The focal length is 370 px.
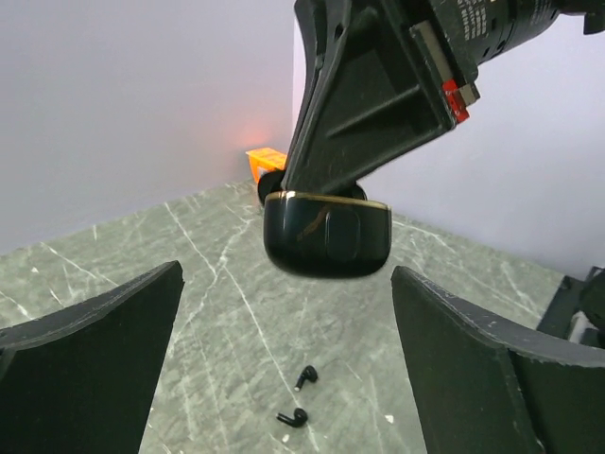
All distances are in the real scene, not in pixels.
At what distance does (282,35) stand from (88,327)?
2.993 feet

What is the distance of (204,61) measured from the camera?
756mm

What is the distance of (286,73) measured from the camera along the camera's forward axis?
915 millimetres

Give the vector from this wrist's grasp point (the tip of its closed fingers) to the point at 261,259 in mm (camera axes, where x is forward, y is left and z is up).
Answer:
(474, 61, -33)

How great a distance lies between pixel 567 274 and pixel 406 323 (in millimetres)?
673

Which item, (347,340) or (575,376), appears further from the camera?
(347,340)

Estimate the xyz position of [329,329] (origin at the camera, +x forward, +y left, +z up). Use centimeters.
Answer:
(48.1, -3.7, -13.0)

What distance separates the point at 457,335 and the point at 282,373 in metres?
0.364

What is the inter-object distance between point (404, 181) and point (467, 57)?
0.657 meters

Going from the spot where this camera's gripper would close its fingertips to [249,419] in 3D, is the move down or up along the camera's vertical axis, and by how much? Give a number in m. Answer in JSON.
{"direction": "down", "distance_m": 0.172}

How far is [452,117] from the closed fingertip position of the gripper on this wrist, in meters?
0.103

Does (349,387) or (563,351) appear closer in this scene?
(563,351)

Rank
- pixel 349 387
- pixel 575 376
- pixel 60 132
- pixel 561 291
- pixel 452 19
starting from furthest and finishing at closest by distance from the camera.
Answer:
pixel 60 132, pixel 561 291, pixel 349 387, pixel 452 19, pixel 575 376

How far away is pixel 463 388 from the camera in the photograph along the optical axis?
83 millimetres

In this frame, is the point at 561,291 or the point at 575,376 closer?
the point at 575,376

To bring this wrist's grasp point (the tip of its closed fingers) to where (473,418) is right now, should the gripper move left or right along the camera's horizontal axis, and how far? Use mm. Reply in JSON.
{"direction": "right", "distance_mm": 43}

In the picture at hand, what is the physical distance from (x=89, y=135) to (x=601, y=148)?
2.745ft

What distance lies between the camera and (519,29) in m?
0.201

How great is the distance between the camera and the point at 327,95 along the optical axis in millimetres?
166

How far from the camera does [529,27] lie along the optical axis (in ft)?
0.676

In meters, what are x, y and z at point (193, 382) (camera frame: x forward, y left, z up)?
(0.405, 0.119, -0.168)

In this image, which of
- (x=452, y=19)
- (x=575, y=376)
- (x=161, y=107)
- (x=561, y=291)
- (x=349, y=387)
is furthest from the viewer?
(x=161, y=107)

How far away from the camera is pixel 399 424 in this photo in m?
0.367

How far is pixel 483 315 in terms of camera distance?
9.5 centimetres

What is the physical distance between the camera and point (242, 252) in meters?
0.643

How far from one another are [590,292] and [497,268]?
254 millimetres

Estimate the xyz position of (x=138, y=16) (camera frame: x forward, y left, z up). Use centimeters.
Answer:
(63.6, 28.3, 37.0)
